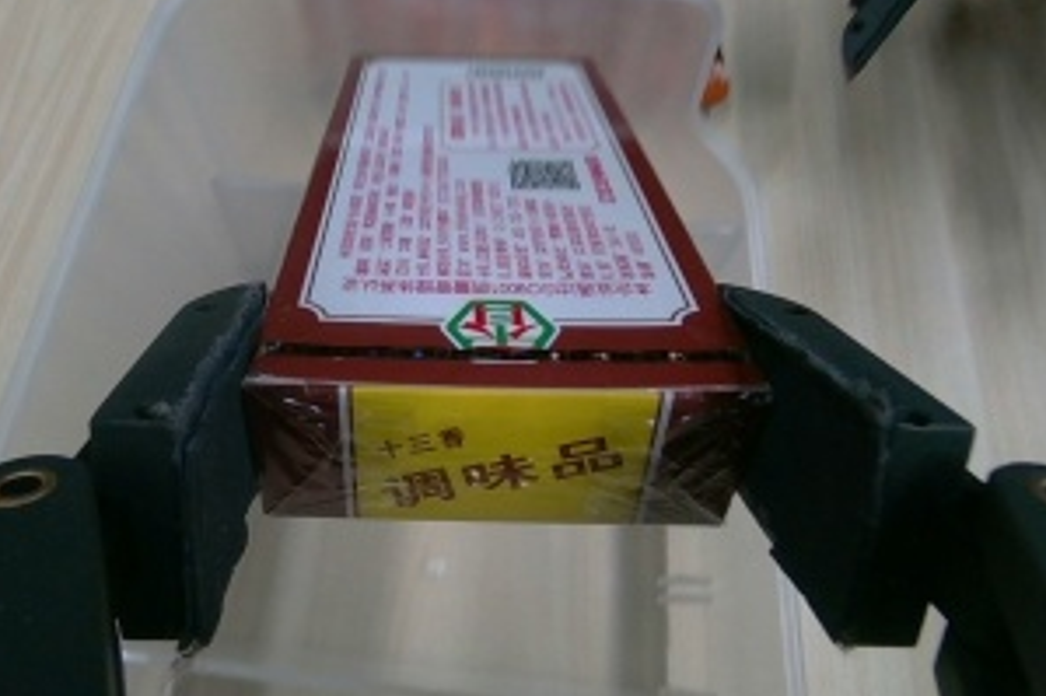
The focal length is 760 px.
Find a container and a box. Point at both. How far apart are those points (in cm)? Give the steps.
Container: at (390, 613), depth ≈ 19.6 cm
Box: at (502, 375), depth ≈ 8.3 cm
Gap across the image ≈ 7.6 cm
Depth gap = 19.6 - 8.3 = 11.3 cm
Distance = √(gap across the image² + depth gap²) = √(7.6² + 11.3²) = 13.6 cm
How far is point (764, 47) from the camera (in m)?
0.280
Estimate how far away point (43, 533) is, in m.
0.060
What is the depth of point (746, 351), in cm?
8.7
